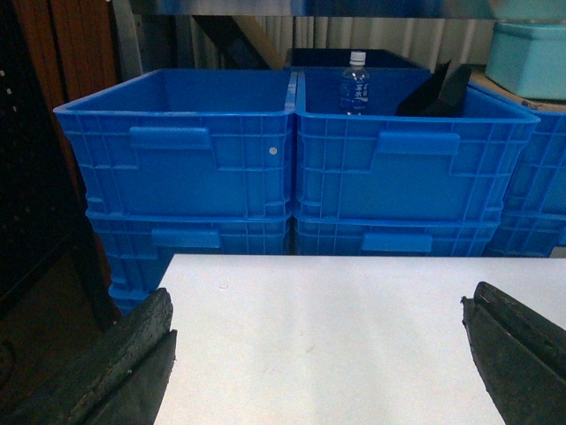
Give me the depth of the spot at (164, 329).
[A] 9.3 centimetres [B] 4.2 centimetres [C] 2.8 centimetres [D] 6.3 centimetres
[A]
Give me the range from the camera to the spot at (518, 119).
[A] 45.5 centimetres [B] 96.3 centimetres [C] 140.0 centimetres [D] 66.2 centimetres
[A]
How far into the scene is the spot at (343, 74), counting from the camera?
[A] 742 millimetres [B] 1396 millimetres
[A]
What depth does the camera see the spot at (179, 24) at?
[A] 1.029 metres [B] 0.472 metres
[A]
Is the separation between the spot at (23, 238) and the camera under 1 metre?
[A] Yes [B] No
[A]
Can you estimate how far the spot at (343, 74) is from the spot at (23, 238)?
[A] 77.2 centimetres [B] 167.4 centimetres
[A]
